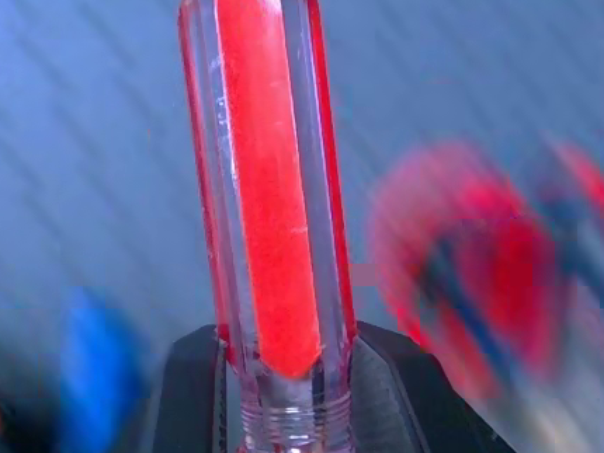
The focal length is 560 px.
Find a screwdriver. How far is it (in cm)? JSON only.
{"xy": [250, 18], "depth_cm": 8.1}
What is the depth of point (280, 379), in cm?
9.1
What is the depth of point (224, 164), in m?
0.087
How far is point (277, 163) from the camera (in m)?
0.084
